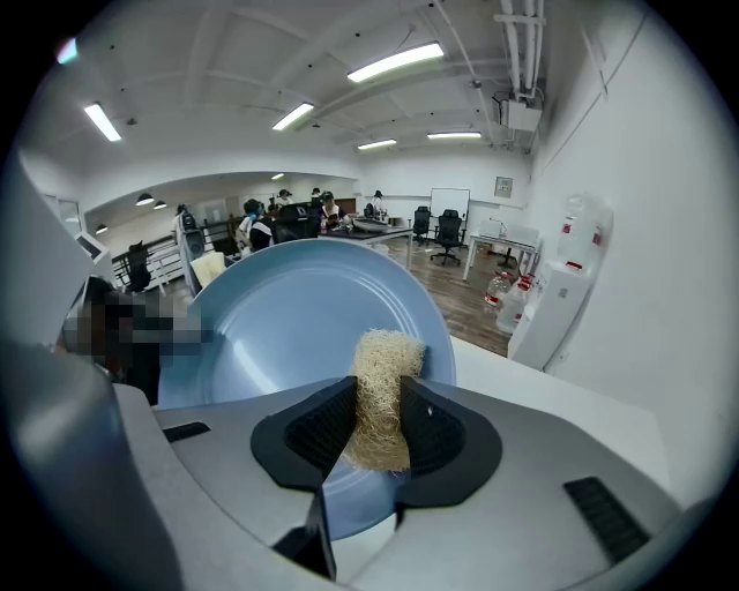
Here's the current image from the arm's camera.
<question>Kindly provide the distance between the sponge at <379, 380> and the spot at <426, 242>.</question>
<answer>About 5.54 m, straight-line.</answer>
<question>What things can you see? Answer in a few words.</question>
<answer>Blue plate, loofah, gripper, water bottles, chairs, desks, whiteboard, people.</answer>
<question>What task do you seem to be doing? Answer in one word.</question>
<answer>Cleaning</answer>
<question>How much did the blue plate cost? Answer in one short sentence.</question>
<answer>I can't tell the plate's price from a photo.</answer>
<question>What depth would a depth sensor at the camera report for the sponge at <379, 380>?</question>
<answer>Maybe 0.10 m.</answer>
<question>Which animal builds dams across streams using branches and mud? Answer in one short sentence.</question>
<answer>Beavers build dams from branches and mud.</answer>
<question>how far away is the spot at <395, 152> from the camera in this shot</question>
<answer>4.96 m from the camera.</answer>
